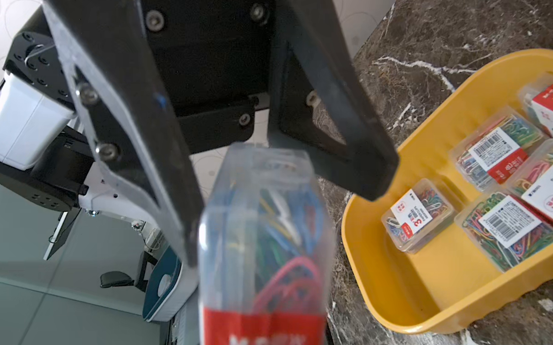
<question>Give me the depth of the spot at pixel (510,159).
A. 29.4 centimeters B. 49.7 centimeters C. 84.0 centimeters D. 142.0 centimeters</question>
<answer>A</answer>
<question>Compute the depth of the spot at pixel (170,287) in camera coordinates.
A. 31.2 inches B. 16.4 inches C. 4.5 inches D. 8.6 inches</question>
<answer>A</answer>
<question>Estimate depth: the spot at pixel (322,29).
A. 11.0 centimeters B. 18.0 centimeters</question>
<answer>A</answer>
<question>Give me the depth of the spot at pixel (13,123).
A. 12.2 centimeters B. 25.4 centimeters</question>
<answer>B</answer>
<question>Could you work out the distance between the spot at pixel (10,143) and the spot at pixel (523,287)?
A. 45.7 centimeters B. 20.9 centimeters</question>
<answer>A</answer>
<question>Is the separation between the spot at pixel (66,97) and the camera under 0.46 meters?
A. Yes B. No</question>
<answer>A</answer>
